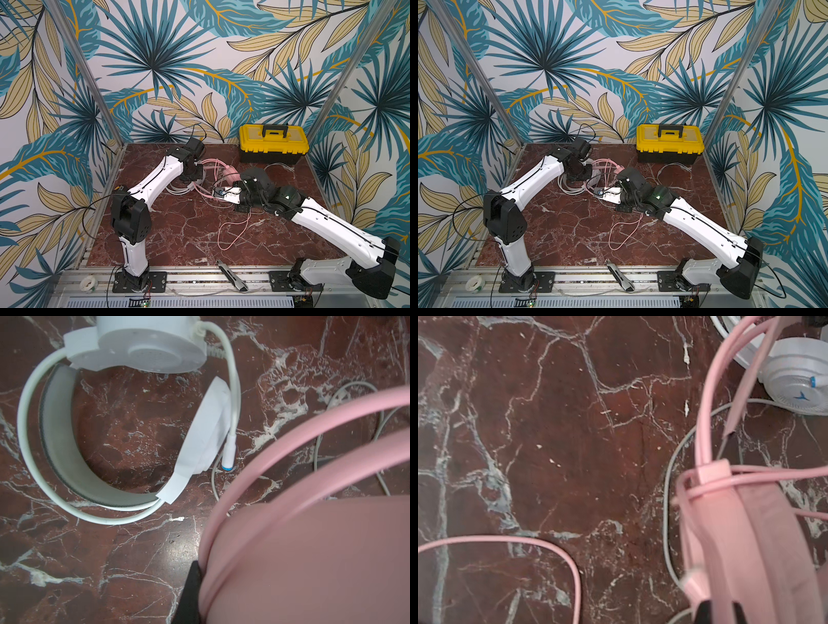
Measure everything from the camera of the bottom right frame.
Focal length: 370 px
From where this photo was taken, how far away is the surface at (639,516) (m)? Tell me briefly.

The surface at (639,516) has a depth from the camera of 0.348 m.

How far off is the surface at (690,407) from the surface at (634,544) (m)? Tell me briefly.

Measured in 3D, the distance from the surface at (634,544) to the surface at (690,407) is 0.132 m.

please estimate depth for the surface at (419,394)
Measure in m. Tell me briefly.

In this image, the depth of the surface at (419,394) is roughly 0.317 m.

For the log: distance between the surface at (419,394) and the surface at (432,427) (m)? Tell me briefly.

From the surface at (419,394) to the surface at (432,427) it is 0.025 m.

